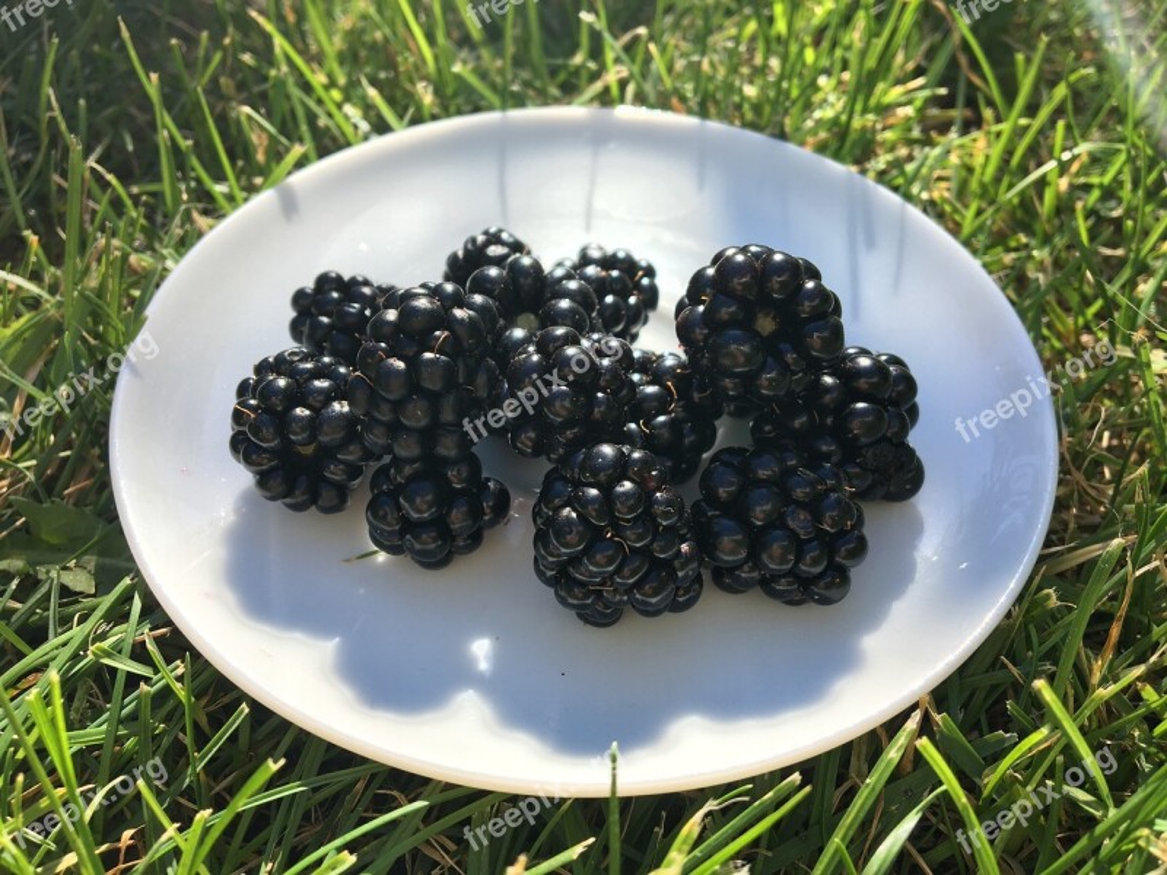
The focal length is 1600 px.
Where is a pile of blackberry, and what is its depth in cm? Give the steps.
Location: (592, 419)
Opposite edges: (237, 390), (919, 460)
Apparent size = sqrt((919 - 237)**2 + (460 - 390)**2) = 686 px
Physical size ~ 10.2 cm
Depth = focal length * physical size / apparent size = 1600 * 10.2 / 686 = 23.8 cm
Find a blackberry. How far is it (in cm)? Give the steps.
Location: (778, 525)
Opposite edges: (702, 473), (849, 573)
Apparent size = sqrt((849 - 702)**2 + (573 - 473)**2) = 178 px
Physical size ~ 2.6 cm
Depth = focal length * physical size / apparent size = 1600 * 2.6 / 178 = 23.4 cm
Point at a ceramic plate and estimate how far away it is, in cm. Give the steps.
Location: (489, 605)
Opposite edges: (117, 474), (1051, 467)
Apparent size = sqrt((1051 - 117)**2 + (474 - 467)**2) = 934 px
Physical size ~ 14.5 cm
Depth = focal length * physical size / apparent size = 1600 * 14.5 / 934 = 24.8 cm
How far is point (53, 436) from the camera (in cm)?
28.1
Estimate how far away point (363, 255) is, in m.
0.281
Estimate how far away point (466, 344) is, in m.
0.236
